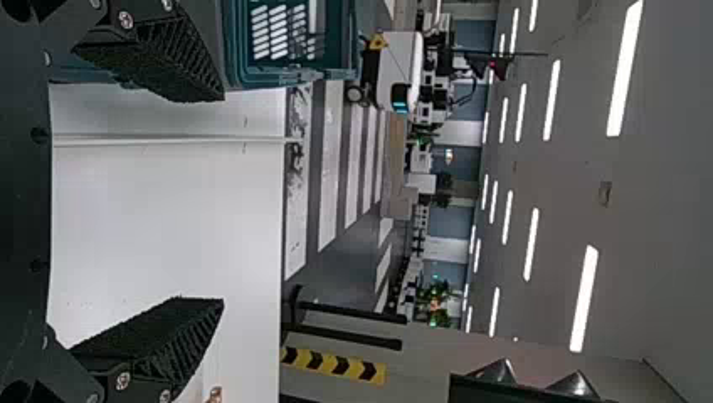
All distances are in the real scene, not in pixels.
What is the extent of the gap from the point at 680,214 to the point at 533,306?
11.412 ft

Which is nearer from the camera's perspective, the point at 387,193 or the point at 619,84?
the point at 619,84

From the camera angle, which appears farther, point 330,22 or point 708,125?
point 708,125

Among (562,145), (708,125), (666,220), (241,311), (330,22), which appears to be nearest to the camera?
(330,22)

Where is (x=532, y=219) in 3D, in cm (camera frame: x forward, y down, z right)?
(626.5, 33.5, 302.7)

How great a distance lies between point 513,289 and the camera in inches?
274.61

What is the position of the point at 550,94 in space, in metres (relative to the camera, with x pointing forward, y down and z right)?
(5.809, -1.687, 3.111)

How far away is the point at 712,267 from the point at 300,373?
8.839 ft

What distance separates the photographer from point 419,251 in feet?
42.52

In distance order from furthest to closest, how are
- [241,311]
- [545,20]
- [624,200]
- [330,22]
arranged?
1. [545,20]
2. [624,200]
3. [241,311]
4. [330,22]

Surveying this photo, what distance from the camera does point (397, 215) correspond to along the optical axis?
6.92 meters

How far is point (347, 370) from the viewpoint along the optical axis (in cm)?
248.1

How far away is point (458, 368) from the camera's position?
2.57 m

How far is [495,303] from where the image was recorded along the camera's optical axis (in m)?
8.34

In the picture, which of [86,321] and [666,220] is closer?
[86,321]

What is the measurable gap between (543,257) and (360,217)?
281.3cm

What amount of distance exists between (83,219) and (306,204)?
268.1 cm

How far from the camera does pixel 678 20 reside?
9.229ft

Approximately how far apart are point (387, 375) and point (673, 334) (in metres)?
1.97

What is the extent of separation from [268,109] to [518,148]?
8194mm

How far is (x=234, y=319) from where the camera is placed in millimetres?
557

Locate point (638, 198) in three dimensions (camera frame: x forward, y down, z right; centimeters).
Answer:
(308.3, -0.7, 240.3)

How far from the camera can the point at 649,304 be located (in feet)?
9.03
